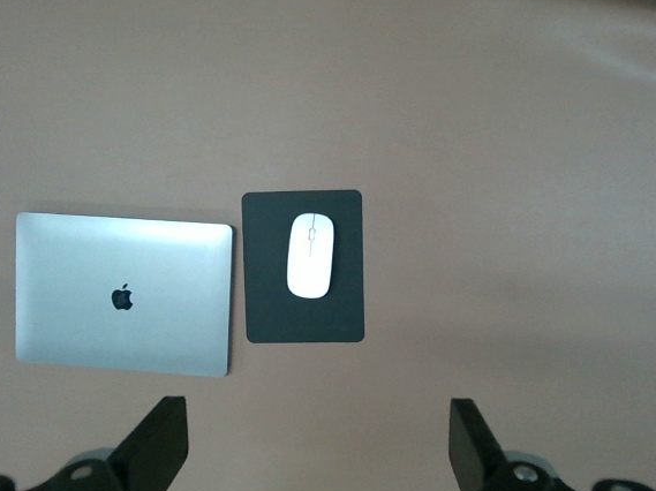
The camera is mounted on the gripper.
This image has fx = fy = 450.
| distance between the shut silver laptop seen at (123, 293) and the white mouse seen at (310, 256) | 26.6cm. |
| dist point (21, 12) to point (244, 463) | 69.3cm. |
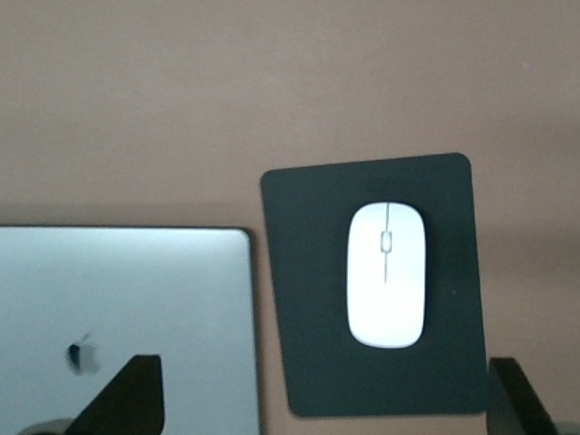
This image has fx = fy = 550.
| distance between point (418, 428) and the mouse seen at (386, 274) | 13.5cm. |
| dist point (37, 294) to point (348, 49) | 33.2cm. |
